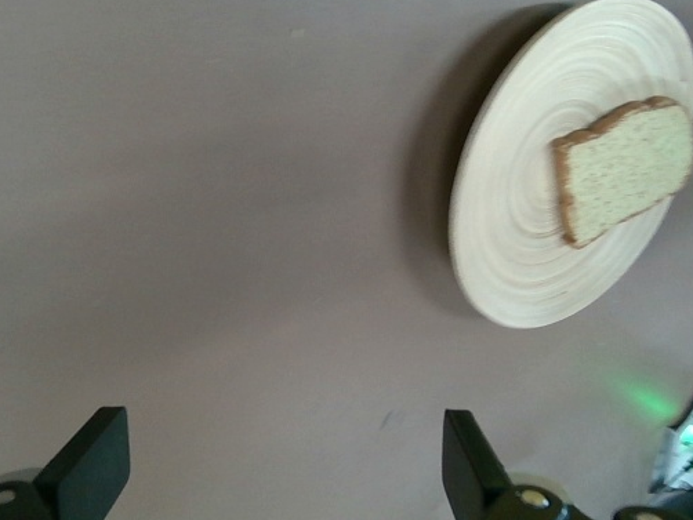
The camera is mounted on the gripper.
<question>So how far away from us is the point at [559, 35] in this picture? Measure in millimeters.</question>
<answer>It's about 407 mm away.</answer>
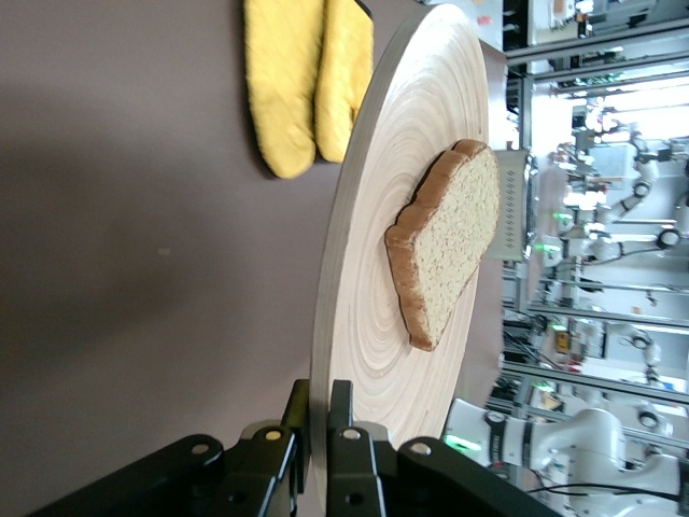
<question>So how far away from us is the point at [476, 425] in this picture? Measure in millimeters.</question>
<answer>It's about 1058 mm away.</answer>
